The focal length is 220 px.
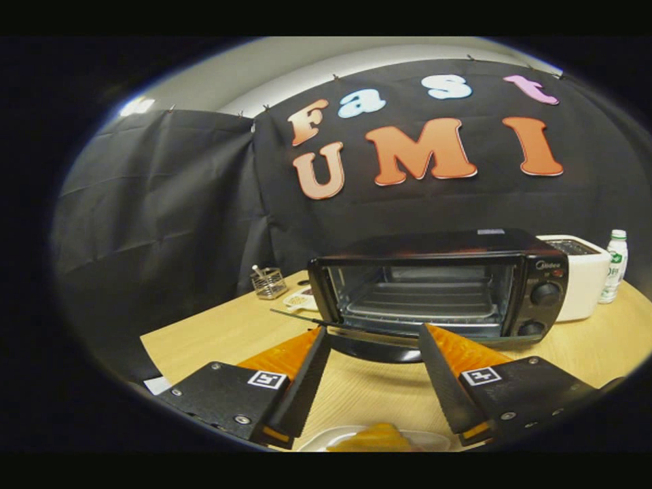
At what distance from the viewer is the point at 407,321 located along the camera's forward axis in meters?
0.296

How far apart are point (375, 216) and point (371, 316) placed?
62.9 centimetres

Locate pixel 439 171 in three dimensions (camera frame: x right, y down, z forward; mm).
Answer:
(392, -310, 682)

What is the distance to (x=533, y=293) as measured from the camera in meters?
0.150

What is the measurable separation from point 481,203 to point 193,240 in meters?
1.209

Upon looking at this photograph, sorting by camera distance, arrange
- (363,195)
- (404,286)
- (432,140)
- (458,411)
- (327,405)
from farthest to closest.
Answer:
(363,195), (432,140), (404,286), (327,405), (458,411)

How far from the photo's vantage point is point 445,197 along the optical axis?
69.6 cm

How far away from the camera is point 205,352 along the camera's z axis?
39.4 centimetres

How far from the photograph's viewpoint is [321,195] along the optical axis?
3.344ft

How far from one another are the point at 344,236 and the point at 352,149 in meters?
0.449

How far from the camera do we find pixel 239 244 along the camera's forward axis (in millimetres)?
1119

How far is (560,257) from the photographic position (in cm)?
12.7

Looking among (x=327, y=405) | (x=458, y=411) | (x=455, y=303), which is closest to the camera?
(x=458, y=411)

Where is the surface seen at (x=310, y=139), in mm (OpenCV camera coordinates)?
(-103, -581, 973)

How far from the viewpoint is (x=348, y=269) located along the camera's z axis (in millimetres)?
380

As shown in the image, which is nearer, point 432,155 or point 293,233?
point 432,155

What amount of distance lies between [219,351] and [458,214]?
0.861 metres

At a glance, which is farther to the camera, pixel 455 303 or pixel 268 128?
pixel 268 128

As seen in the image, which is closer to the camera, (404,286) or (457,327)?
(457,327)

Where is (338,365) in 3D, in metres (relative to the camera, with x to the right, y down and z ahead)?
(0.010, 0.216, 0.299)

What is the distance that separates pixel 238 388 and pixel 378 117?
98.2cm

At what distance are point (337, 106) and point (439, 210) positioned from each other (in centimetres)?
71.8

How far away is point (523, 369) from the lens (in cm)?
4.7
